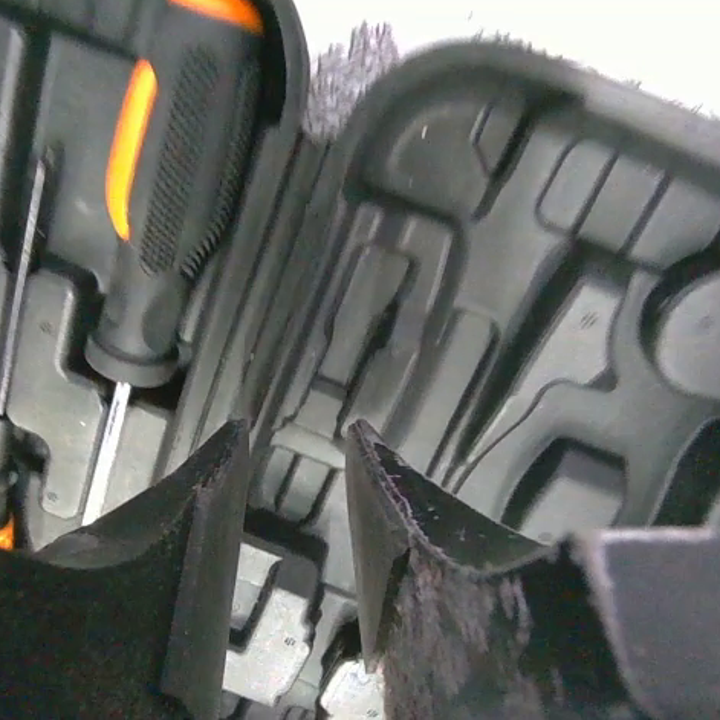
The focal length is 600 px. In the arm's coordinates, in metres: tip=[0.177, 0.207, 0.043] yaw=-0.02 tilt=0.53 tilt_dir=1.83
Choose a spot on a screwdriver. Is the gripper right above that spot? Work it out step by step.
Screwdriver: pixel (182, 135)
Where the gripper would land: (305, 410)
Offset right in the image ≈ -0.025 m
Offset up in the image ≈ 0.070 m
Image right, in the arm's axes = (cos(yaw), sin(yaw)) = (cos(-0.02), sin(-0.02)) = (1.000, -0.020)
Image up, in the arm's axes = (-sin(yaw), cos(yaw)) = (0.020, 1.000)
Move = offset right · image right + offset up · image up = -0.025 · (1.000, -0.020) + 0.070 · (0.020, 1.000) = (-0.024, 0.071) m
New position = tip + move = (0.177, 0.207) + (-0.024, 0.071) = (0.153, 0.278) m
Distance to move = √((-0.024)² + 0.071²) = 0.075 m
Lined up (within 0.02 m)? 0.075 ≥ 0.02, so no
